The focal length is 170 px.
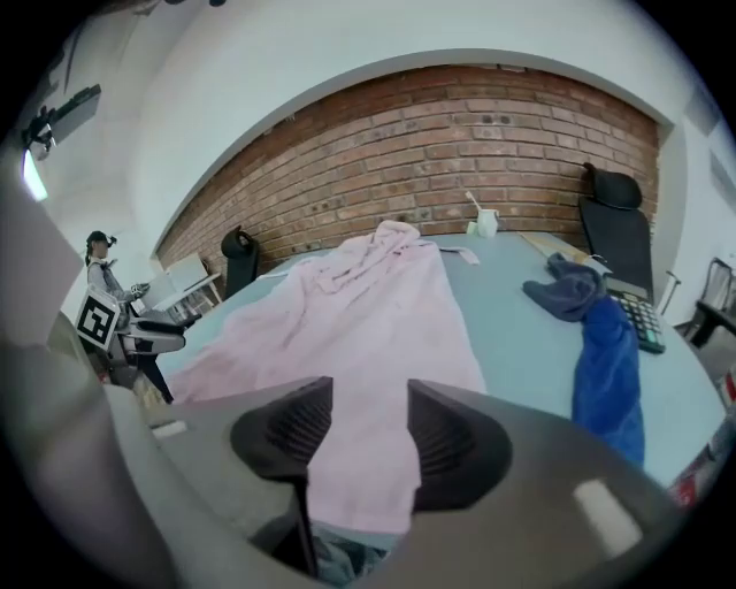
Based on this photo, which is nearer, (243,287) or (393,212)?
(393,212)

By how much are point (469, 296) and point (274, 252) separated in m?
1.06

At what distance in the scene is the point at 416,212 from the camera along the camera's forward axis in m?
0.66

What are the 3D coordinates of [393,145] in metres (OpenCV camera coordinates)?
(0.094, -0.570, 0.545)

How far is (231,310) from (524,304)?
2.360ft

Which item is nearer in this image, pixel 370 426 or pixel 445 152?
pixel 370 426

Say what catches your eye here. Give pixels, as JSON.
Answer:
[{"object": "hem", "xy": [368, 460]}]

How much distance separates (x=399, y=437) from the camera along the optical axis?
12.2cm

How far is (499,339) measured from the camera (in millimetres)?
186

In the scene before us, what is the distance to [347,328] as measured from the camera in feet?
0.83

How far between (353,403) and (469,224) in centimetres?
72.8

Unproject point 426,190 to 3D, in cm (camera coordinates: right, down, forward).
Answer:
(22.2, -40.3, 60.2)

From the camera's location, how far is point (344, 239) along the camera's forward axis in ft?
2.66

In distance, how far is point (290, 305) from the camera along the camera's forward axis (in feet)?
1.12

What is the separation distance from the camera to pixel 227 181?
2.636ft

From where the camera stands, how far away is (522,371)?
0.14 meters

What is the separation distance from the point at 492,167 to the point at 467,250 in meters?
0.40
